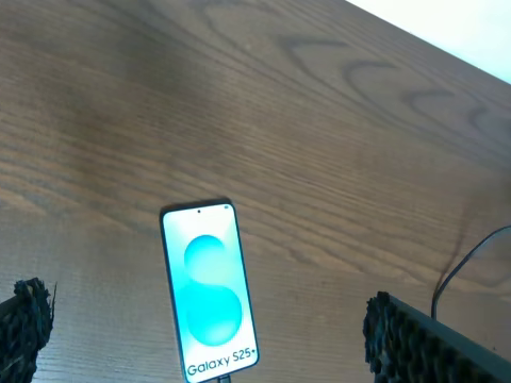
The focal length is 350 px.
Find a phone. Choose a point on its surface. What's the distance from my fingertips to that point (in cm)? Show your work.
Where the fingertips would meet: at (204, 314), depth ≈ 9.5 cm
Phone: at (199, 227), depth ≈ 32.6 cm
Ahead = object depth - fingertip depth = 32.6 - 9.5 = 23.1 cm
Right of the fingertips ≈ -0.7 cm
Down from the fingertips ≈ -0.1 cm
Distance = √(ahead² + right² + down²) = √(23.1² + (-0.7)² + (-0.1)²) = 23.1 cm
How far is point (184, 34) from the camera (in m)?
0.361
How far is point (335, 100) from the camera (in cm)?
42.3
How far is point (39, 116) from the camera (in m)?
0.298
